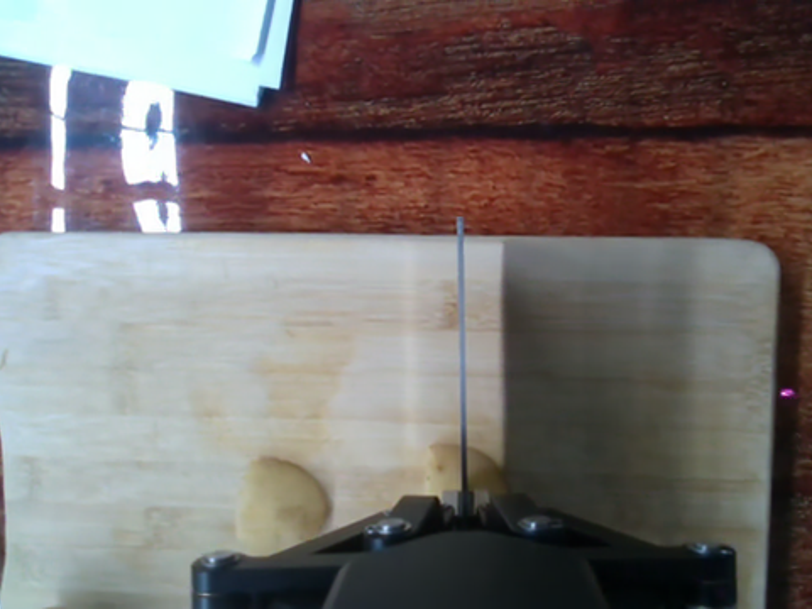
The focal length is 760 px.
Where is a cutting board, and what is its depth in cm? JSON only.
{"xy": [200, 352], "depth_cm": 32.6}
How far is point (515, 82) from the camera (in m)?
0.325
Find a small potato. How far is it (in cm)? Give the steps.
Location: (283, 508)
Edges: (239, 506), (329, 506)
Apparent size = 329 - 239 = 90 px
Actual size ~ 3.7 cm
Depth = focal length * actual size / apparent size = 760 * 3.7 / 90 = 31.2 cm
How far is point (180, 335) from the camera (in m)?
0.326
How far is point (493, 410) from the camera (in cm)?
31.8
